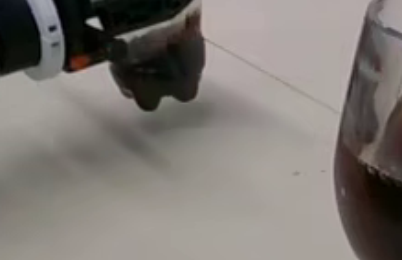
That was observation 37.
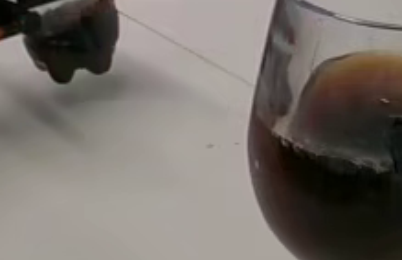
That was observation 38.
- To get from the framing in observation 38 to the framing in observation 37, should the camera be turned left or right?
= left
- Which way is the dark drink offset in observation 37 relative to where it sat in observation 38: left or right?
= right
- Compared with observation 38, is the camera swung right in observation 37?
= no
